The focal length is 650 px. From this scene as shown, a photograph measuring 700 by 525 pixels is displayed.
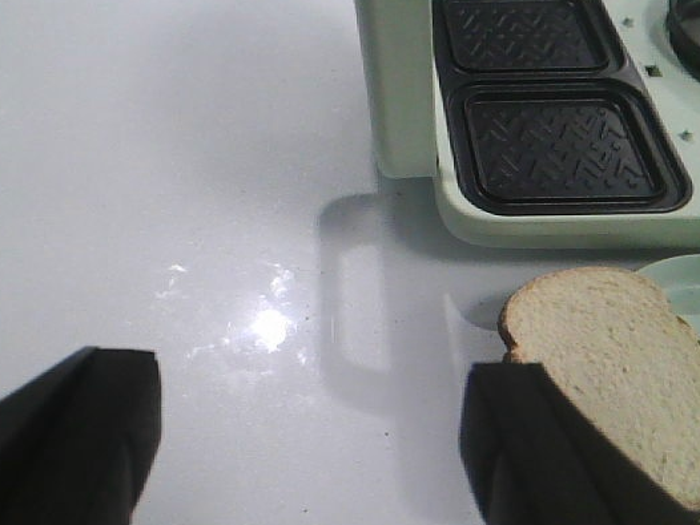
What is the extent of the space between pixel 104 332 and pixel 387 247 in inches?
7.51

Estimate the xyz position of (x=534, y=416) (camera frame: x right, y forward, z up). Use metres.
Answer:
(0.027, 0.096, -0.022)

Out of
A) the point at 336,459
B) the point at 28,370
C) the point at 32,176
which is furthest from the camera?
the point at 32,176

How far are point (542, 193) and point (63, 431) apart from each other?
0.354 meters

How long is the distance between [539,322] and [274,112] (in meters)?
0.279

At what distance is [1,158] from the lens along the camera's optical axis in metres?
0.487

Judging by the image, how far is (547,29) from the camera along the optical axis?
1.655 feet

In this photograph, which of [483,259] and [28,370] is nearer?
[28,370]

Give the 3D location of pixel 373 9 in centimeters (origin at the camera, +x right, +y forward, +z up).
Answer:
(1.0, 27.1, 10.5)

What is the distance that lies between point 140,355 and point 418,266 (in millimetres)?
337

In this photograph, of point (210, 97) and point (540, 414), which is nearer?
point (540, 414)

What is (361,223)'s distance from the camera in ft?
1.497

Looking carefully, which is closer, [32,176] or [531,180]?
[531,180]

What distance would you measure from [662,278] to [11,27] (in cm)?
58.0

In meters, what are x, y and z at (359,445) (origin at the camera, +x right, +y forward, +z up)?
(0.005, 0.363, -0.101)

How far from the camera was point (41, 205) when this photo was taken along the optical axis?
0.460 m

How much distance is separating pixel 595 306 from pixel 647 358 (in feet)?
0.120

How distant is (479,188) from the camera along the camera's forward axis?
1.311ft

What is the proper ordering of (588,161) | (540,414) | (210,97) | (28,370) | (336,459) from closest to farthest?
(540,414)
(336,459)
(28,370)
(588,161)
(210,97)

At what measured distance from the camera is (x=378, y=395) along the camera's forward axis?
380 mm

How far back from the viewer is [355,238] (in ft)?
1.470

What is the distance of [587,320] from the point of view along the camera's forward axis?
1.194 feet

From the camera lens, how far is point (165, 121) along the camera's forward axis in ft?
1.694
